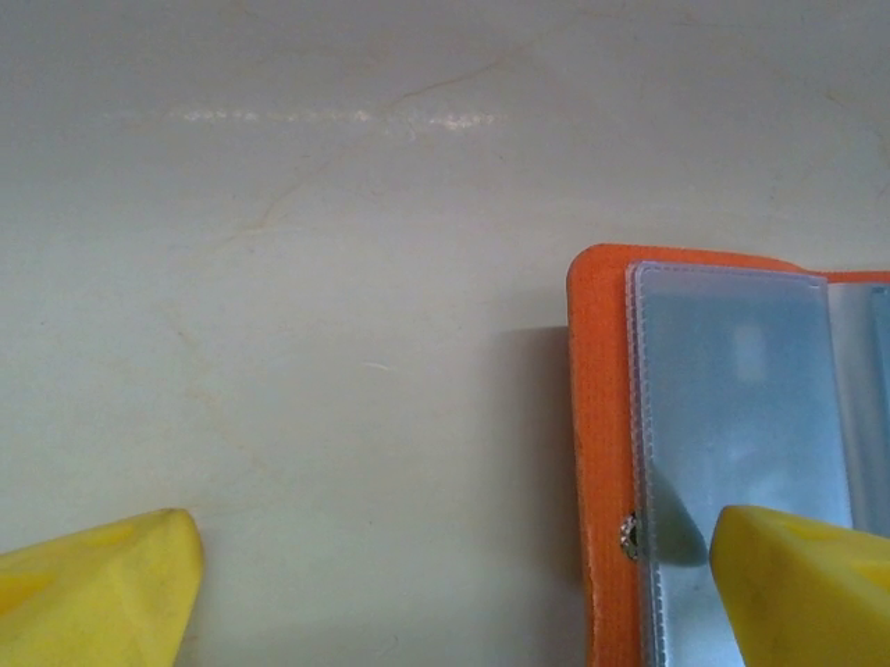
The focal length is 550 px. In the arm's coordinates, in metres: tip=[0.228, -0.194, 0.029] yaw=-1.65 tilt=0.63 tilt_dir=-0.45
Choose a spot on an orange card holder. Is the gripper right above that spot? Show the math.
Orange card holder: pixel (601, 417)
Spot straight below the gripper: (432, 516)
Offset right in the picture ≈ 0.023 m
Offset up in the picture ≈ 0.020 m
Picture right, in the arm's axes = (cos(yaw), sin(yaw)) = (cos(-1.65), sin(-1.65)) = (-0.079, -0.997)
Picture up, in the arm's axes = (-sin(yaw), cos(yaw)) = (0.997, -0.079)
Move = offset right × picture right + offset up × picture up = 0.023 × (-0.079, -0.997) + 0.020 × (0.997, -0.079) = (0.018, -0.025) m
Goal = tip + move = (0.228, -0.194) + (0.018, -0.025) = (0.246, -0.219) m
Length of the move = √(0.018² + (-0.025)²) = 0.031 m
Lined up (within 0.02 m)? 0.031 ≥ 0.02, so no
